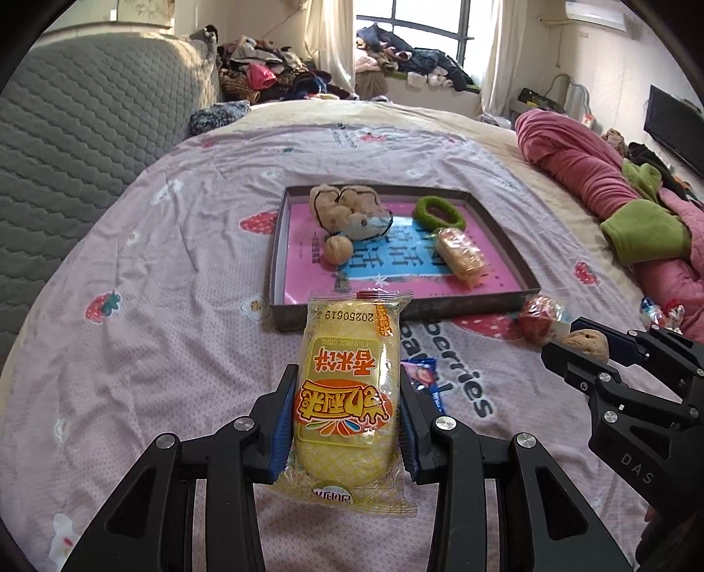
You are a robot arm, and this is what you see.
### Which is closer to where the photo was taken from, the surface at column 282, row 492 or the surface at column 124, row 365?
Between the surface at column 282, row 492 and the surface at column 124, row 365, the lens is nearest to the surface at column 282, row 492.

### What is the depth value of the surface at column 239, row 364 (cm)? No need to be exact.
From the lens, the surface at column 239, row 364 is about 22 centimetres away.

### farther from camera: the surface at column 464, row 282 than the surface at column 267, row 93? Reply YES or NO.
NO

### Is the gap between the camera and the surface at column 508, row 380 smaller than 9 centimetres? Reply YES or NO.
NO

